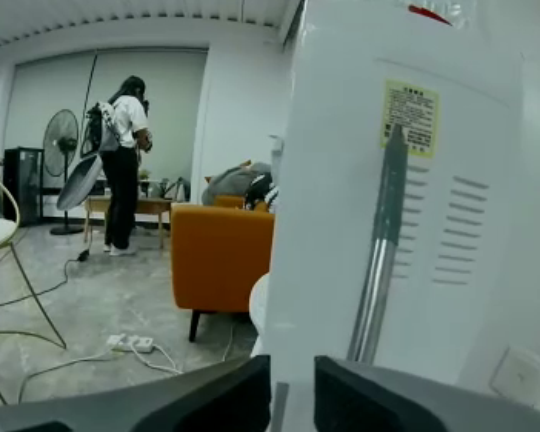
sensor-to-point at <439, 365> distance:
22.1 cm.
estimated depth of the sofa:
82.9 cm.
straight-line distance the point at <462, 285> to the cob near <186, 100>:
Not in frame.
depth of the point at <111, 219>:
181.4 cm.
